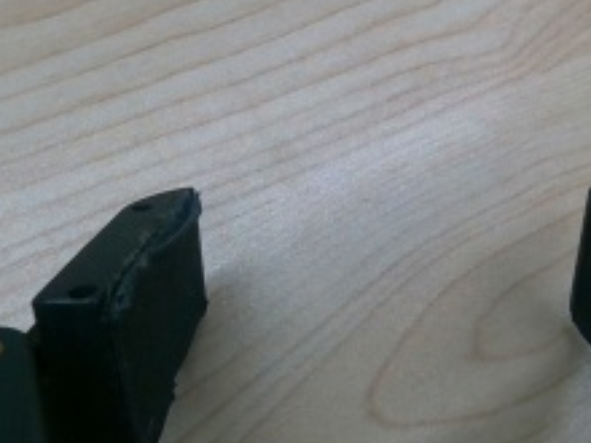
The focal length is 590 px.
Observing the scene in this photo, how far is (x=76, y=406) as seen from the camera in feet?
0.230

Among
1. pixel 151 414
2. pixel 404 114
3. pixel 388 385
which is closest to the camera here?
pixel 151 414

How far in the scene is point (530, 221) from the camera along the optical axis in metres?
0.112

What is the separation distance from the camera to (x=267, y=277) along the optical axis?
10.9 centimetres

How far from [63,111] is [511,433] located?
0.108 metres

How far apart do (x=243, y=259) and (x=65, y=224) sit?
3.5 centimetres

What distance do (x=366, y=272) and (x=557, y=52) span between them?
0.072 metres

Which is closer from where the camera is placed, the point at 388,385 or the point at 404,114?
the point at 388,385

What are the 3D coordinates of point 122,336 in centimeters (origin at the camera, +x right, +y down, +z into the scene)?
(-2.0, 1.3, 6.8)

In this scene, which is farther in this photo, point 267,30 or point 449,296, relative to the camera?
point 267,30

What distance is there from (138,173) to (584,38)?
0.106 meters

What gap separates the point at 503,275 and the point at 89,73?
9.7 centimetres

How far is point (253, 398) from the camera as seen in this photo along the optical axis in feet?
0.326

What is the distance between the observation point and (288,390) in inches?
3.93

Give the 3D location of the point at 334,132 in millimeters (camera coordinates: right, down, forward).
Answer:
(8, -19, 123)

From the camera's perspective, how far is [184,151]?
0.122m

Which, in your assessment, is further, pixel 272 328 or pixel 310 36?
pixel 310 36

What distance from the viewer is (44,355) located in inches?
2.71

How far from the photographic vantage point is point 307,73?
0.130 metres

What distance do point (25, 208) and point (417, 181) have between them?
3.02 inches

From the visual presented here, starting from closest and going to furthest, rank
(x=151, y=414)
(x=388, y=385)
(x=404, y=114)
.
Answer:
1. (x=151, y=414)
2. (x=388, y=385)
3. (x=404, y=114)

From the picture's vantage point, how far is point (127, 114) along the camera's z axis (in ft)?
0.415

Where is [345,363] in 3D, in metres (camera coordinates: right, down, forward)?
(0.009, 0.025, 0.101)
